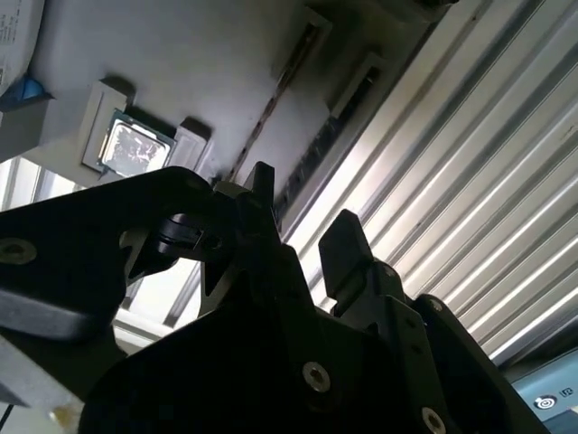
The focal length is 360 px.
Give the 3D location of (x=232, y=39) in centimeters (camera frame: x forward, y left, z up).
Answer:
(18.5, 2.9, 9.2)

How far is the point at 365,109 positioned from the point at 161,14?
0.389 ft

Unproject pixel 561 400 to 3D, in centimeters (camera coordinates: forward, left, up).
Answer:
(28.4, -21.9, -14.7)

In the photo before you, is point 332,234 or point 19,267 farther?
point 332,234

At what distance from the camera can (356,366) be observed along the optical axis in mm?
77

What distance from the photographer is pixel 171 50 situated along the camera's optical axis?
7.38 inches

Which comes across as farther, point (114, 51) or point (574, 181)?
point (574, 181)

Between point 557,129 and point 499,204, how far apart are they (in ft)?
0.180

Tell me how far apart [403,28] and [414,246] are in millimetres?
142

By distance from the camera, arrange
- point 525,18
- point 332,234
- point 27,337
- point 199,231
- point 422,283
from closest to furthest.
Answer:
point 27,337, point 199,231, point 332,234, point 525,18, point 422,283

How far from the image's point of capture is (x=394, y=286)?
113 millimetres

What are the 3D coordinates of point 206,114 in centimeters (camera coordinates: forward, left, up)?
(20.4, 4.7, 5.8)

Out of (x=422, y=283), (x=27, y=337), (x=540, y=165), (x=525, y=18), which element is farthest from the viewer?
(x=422, y=283)

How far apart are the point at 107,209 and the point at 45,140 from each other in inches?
6.67

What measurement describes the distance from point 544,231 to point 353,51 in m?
0.185

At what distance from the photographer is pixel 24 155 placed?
21.8 cm

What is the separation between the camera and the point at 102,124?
7.80 inches

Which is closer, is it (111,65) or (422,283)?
(111,65)

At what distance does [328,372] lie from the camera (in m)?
0.065

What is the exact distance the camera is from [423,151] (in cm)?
22.1

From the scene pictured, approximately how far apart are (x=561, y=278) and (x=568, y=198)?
7.0 cm

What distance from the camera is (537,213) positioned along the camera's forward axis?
0.241m

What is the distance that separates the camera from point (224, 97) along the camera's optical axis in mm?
199
